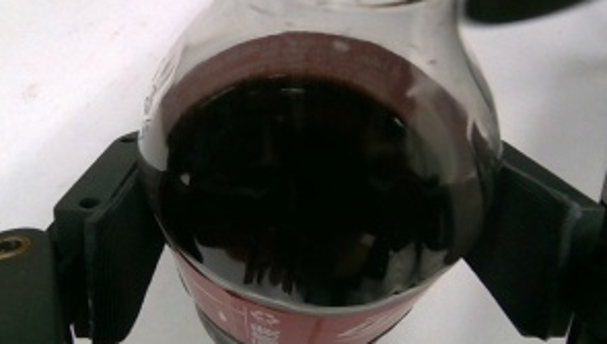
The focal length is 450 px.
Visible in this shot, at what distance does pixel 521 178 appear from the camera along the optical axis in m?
0.088

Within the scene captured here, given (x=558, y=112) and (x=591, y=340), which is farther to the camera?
(x=558, y=112)

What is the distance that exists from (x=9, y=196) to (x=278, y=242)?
18.3cm

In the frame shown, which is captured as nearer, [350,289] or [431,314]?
[350,289]

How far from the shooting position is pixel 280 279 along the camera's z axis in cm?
7.5

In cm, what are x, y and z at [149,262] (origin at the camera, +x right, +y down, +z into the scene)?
(-3.3, 1.9, 9.3)

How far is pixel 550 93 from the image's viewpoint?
0.863 ft

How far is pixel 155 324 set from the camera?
0.178 m

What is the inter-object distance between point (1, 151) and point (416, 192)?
0.215m

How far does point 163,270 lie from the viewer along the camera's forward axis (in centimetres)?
18.9

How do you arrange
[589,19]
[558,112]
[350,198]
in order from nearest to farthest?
[350,198] < [558,112] < [589,19]

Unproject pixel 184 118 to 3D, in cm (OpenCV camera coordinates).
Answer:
(-2.0, -0.9, 7.5)

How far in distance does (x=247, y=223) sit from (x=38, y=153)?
0.606 feet

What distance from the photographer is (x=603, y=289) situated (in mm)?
74

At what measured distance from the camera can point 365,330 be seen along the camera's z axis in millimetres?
93

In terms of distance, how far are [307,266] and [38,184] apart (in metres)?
0.181

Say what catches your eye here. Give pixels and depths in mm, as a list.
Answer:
- cola bottle (315, 186): 70 mm

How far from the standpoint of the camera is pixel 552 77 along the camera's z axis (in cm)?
26.9
